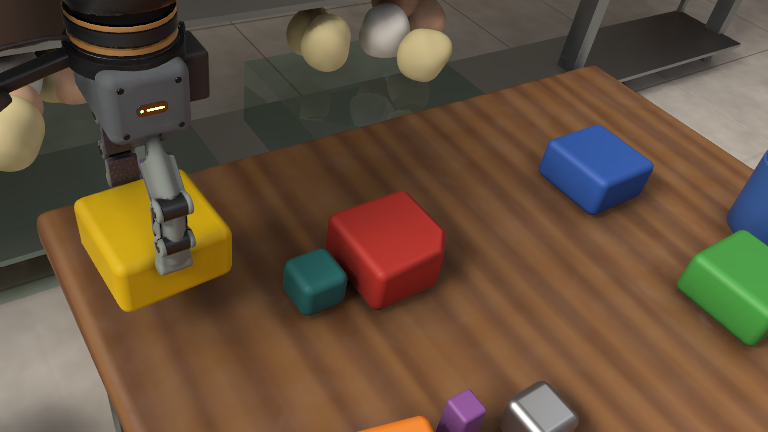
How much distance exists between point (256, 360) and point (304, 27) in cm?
120.6

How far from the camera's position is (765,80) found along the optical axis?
2.936 meters

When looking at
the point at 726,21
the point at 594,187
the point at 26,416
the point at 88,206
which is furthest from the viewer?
the point at 726,21

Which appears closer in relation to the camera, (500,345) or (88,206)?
(88,206)

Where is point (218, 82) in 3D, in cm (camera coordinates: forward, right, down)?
(227.2, -56.4, -45.5)

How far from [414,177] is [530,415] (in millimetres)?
323

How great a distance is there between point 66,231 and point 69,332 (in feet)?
3.185

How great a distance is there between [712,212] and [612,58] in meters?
1.945

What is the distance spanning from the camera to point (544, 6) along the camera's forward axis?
3.173m

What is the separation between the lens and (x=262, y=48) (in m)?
2.485

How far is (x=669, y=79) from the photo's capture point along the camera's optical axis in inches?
110.32

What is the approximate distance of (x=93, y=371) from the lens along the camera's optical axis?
1.396 meters

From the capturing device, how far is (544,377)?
1.852 feet

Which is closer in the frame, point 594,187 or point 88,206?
point 88,206

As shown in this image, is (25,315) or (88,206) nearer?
(88,206)

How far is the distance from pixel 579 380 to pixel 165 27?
0.426 metres

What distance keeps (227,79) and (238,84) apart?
0.047 meters

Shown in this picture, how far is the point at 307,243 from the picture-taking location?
0.640m

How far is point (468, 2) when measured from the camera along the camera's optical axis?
307.5 cm

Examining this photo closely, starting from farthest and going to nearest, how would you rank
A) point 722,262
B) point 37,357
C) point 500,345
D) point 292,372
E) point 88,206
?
point 37,357 → point 722,262 → point 500,345 → point 292,372 → point 88,206

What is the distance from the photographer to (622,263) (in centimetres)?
68.7

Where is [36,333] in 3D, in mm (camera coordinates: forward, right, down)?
(1442, -752, 254)

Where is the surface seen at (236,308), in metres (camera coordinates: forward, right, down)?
(0.570, -0.126, 0.079)
